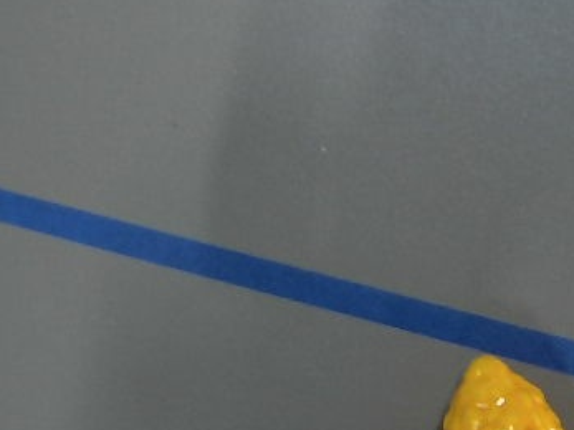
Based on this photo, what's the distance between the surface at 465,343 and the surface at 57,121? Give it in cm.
Close to 13.8 centimetres.
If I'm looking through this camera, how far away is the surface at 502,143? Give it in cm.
Maybe 21.3 centimetres.
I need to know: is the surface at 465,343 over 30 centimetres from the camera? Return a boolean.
false
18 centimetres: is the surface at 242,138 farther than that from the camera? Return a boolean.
true
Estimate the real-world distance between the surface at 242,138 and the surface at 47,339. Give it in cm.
It's about 8.5 centimetres.
